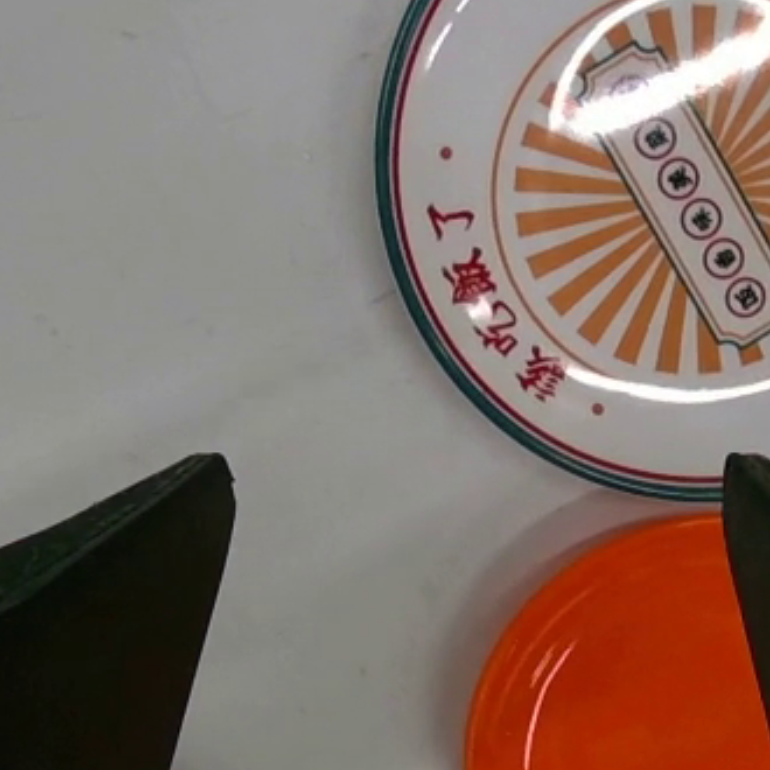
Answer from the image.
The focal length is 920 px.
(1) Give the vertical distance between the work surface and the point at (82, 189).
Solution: Its height is 0 millimetres.
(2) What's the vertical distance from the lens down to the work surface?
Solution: It's 258 millimetres up.
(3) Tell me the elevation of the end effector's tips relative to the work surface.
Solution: The drop is 113 millimetres.
